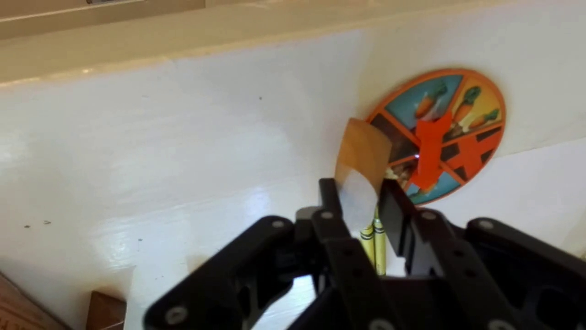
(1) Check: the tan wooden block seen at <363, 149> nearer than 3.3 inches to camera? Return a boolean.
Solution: False
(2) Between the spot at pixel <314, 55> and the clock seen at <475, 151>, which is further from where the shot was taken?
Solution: The clock seen at <475, 151>
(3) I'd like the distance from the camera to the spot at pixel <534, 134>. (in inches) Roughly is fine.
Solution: About 8 inches
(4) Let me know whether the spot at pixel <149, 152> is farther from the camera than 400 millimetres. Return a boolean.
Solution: False
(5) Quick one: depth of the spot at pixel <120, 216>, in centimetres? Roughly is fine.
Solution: About 18 centimetres
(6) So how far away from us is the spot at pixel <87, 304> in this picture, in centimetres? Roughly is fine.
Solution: About 22 centimetres
